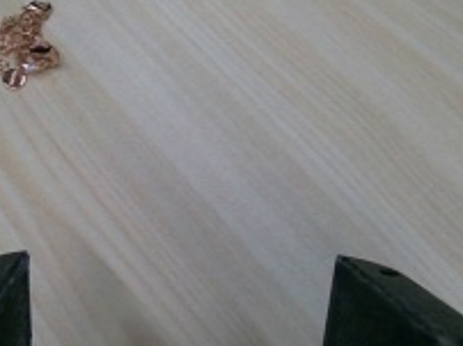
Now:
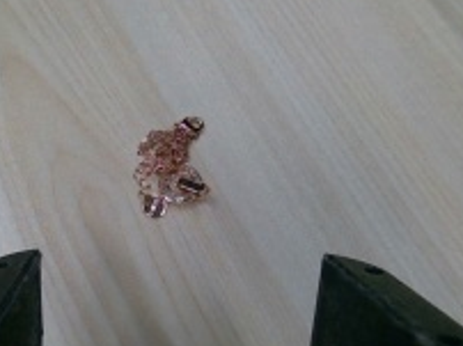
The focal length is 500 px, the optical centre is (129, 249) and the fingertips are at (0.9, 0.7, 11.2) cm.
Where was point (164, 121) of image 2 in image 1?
[14, 7]
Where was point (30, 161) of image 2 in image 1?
out of view
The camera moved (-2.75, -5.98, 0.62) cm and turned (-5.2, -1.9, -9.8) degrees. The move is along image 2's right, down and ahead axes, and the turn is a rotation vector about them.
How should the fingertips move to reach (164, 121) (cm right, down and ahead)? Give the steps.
Same point in image 1: (14, 7)
Lens distortion: small
Without the rotation = (14, 7) rotated by (5.2, 1.9, 9.8) degrees = (74, -66)
Disparity in y = -66 - 121 = -187 px
Pixels from centre = -66 - 249 = -315 px
Depth = (focal length × move down - pixels from centre × move ahead) / disparity = (500 × (-5.98) - (-315) × 0.62) / (-187) = (-2990 - (-195.3)) / (-187) = -2794.7 / (-187) = 14.9 cm
Right of the camera = (x - centre x) × depth / focal length = (164 - 129) × 14.9 / 500 = 1.0 cm
Down from the camera = (y - centre y) × depth / focal length = (121 - 249) × 14.9 / 500 = -3.8 cm
From the fingertips = (right, down, depth) - fingertips = (1.0, -3.8, 14.9) - (0.9, 0.7, 11.2) = (0.1, -4.5, 3.7) cm
Is that point where the fingertips would close? no
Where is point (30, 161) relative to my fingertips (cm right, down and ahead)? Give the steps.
Same point in image 1: out of view, so can't triangulate
Depth ≈ 15.0 cm
Right of the camera = (x - centre x) × depth / focal length = (30 - 129) × 15.0 / 500 = -3.0 cm
Down from the camera = (y - centre y) × depth / focal length = (161 - 249) × 15.0 / 500 = -2.6 cm
From the fingertips = (right, down, depth) - fingertips = (-3.0, -2.6, 15.0) - (0.9, 0.7, 11.2) = (-3.9, -3.3, 3.8) cm
Is that point where the fingertips would close? no
